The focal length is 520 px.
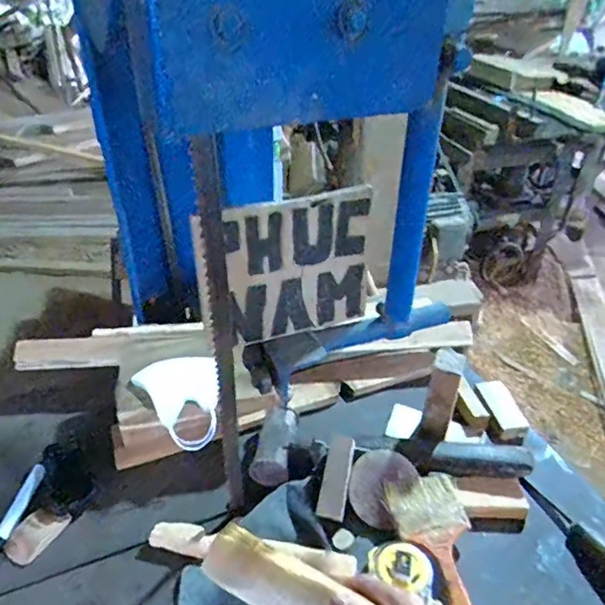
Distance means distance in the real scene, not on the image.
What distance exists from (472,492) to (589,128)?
59.40 inches

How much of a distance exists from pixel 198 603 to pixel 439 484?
0.31m

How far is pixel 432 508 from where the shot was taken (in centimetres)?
62.2

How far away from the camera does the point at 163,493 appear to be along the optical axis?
2.156ft

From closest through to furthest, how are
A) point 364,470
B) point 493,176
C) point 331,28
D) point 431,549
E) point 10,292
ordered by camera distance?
point 331,28 → point 431,549 → point 364,470 → point 493,176 → point 10,292

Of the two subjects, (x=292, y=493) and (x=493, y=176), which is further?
(x=493, y=176)

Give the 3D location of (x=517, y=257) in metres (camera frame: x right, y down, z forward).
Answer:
(0.892, -0.187, 2.164)

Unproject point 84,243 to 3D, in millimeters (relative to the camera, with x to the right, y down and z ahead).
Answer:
(-1029, -278, 2461)

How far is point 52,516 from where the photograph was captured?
24.62 inches

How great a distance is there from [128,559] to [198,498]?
10.3 centimetres

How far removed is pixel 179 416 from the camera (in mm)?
673

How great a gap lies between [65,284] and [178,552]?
81.09 inches

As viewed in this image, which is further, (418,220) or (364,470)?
(364,470)

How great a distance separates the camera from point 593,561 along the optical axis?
591 mm

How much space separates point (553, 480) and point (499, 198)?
1786 mm

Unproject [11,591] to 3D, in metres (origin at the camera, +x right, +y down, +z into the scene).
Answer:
(-0.312, 0.310, 0.560)

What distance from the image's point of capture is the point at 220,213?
0.47 meters

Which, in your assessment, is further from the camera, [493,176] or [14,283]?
[14,283]

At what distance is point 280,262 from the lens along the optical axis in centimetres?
50.6

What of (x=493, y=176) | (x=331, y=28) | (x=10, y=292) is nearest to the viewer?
(x=331, y=28)

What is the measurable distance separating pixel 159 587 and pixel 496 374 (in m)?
1.66

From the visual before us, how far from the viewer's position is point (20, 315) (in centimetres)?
229.4

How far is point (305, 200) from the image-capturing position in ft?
1.60
